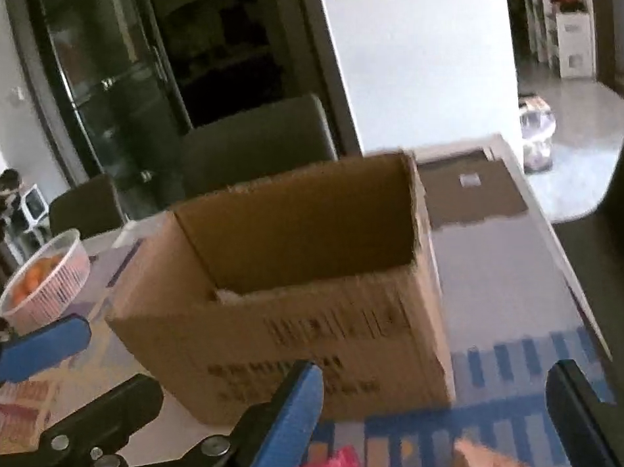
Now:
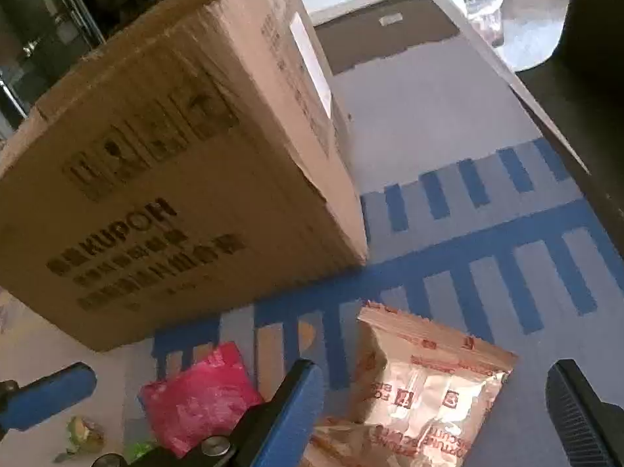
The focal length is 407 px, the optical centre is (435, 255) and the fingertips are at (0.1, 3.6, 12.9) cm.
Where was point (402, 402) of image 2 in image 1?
out of view
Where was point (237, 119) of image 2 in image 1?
[411, 330]
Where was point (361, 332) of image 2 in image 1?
[456, 456]
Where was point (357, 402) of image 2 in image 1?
out of view
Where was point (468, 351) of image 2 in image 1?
out of view
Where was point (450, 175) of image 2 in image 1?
[515, 348]
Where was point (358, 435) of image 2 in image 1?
out of view
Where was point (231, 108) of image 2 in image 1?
[409, 324]
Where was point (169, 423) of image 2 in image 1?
out of view
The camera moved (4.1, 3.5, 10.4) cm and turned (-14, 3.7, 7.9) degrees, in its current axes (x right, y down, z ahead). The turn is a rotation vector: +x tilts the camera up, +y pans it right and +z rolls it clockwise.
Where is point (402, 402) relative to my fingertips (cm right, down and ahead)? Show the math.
Same point in image 1: out of view, so can't triangulate
Depth ~ 13.0 cm
Right of the camera ~ -1.1 cm
Down from the camera ~ 5.0 cm
From the fingertips = (right, down, depth) - fingertips = (-1.1, 5.0, 13.0) - (0.1, 3.6, 12.9) = (-1.2, 1.4, 0.1) cm
Between the fingers? maybe
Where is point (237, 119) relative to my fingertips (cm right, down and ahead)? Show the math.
Same point in image 1: (411, 330)
Lens distortion: too large to triangulate
Depth ~ 12.2 cm
Right of the camera ~ -6.8 cm
Down from the camera ~ -4.7 cm
From the fingertips = (right, down, depth) - fingertips = (-6.8, -4.7, 12.2) - (0.1, 3.6, 12.9) = (-6.9, -8.3, -0.7) cm
Between the fingers? no
